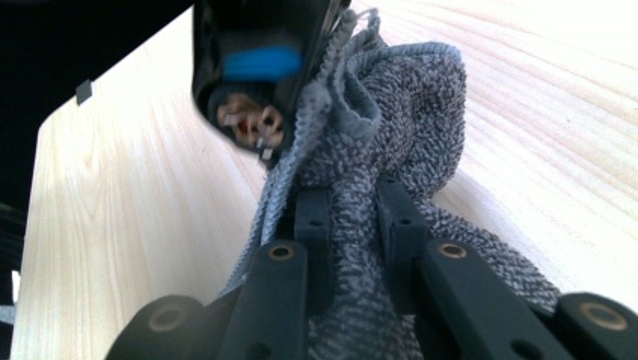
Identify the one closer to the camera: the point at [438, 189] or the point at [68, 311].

The point at [438, 189]

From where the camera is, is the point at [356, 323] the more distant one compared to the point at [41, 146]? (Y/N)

N

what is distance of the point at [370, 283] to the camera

0.075 meters

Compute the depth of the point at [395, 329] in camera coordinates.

0.072 meters

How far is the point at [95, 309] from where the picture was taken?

0.204 meters

